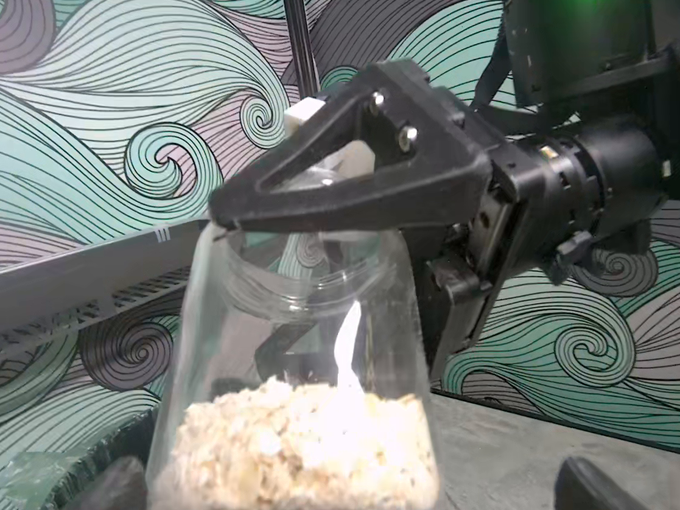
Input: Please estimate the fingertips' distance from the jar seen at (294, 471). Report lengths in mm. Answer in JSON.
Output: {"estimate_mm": 13}
